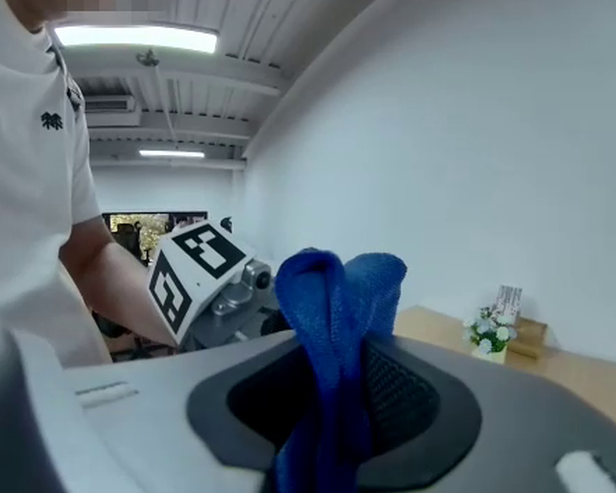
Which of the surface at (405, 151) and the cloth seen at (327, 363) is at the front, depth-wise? The cloth seen at (327, 363).
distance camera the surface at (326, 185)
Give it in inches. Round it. Around 62 in.
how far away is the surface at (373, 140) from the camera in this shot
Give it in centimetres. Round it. Around 110 cm.
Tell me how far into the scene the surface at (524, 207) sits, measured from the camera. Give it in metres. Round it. Around 0.50 m.
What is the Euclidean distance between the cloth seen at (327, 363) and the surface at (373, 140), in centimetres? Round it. Around 127 cm.
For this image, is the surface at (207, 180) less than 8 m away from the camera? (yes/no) Yes.
